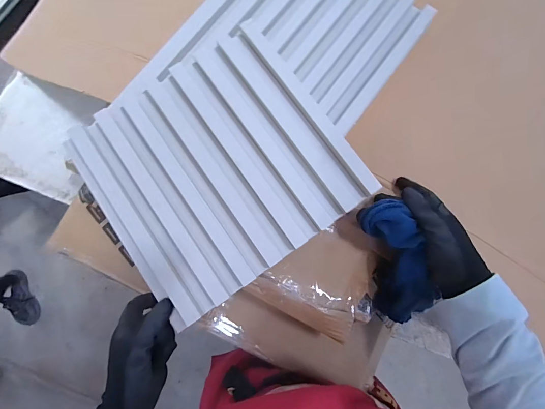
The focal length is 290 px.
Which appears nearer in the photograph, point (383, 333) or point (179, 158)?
point (179, 158)

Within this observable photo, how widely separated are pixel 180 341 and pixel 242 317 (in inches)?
37.78

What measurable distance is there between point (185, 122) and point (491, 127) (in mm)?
683

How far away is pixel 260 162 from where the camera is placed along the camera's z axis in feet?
1.194

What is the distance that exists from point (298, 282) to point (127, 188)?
25.4cm

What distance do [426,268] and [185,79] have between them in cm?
38.5

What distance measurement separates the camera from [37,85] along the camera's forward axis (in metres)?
0.633

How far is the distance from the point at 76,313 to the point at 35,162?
0.974 meters

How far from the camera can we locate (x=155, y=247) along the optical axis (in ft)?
1.144

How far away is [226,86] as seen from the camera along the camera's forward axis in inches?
14.95

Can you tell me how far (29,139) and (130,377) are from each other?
592 mm

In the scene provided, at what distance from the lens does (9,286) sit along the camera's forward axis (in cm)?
120.4

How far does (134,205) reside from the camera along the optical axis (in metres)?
0.357

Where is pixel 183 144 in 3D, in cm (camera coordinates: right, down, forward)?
(-11.3, -7.6, 36.9)

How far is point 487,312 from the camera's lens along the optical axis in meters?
0.305

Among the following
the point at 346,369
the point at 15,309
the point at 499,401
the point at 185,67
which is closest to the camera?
the point at 499,401

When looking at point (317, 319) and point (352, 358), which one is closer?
point (317, 319)

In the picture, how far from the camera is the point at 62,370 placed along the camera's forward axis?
1251 millimetres

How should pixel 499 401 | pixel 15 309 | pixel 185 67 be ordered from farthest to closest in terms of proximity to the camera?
pixel 15 309, pixel 185 67, pixel 499 401

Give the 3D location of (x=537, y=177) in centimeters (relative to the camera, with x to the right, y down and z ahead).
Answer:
(55.9, -5.6, 61.7)

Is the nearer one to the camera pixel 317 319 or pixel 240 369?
pixel 317 319

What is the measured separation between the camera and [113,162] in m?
0.364

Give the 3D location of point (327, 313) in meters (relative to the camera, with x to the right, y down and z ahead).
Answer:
(0.075, 0.149, 0.400)
